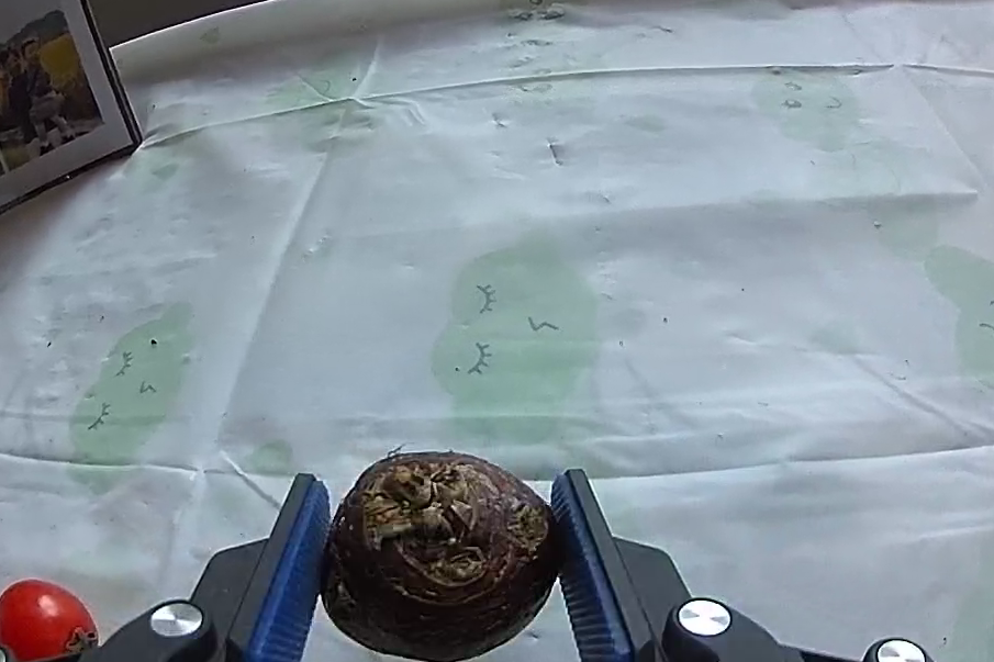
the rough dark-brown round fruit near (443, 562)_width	1.5 inches
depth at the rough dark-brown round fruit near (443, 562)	4.0 inches
